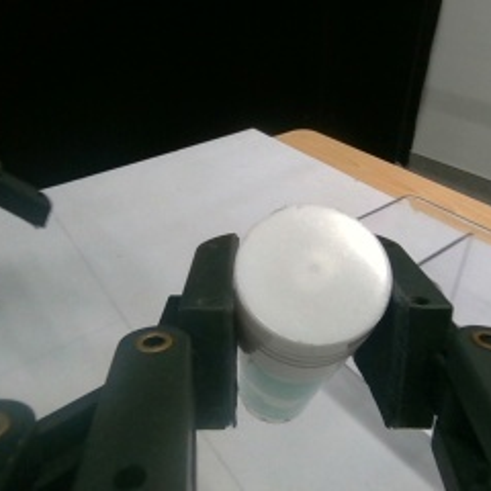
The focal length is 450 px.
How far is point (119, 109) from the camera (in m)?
0.925
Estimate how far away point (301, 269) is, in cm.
8.3
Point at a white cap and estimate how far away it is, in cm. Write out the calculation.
Position in the image: (311, 260)
Edge pixels: (237, 260), (384, 309)
Size in the image = √((384 - 237)² + (309 - 260)²) = 155 px
Real size ≈ 2.8 cm
Depth = focal length × real size / size in the image = 450 × 2.8 / 155 = 8.1 cm
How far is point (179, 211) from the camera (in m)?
0.451
